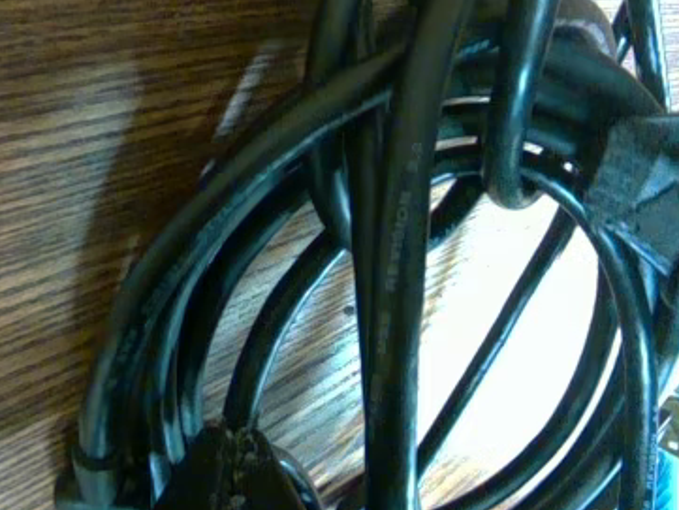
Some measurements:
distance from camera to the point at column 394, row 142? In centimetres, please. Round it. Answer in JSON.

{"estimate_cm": 7}

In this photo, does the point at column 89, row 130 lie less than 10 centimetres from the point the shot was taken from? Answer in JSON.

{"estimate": true}

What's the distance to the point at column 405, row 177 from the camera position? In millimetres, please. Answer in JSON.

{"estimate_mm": 74}

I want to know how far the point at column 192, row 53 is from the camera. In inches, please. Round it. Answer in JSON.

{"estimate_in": 3}

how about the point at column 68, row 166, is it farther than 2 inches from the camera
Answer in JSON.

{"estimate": true}

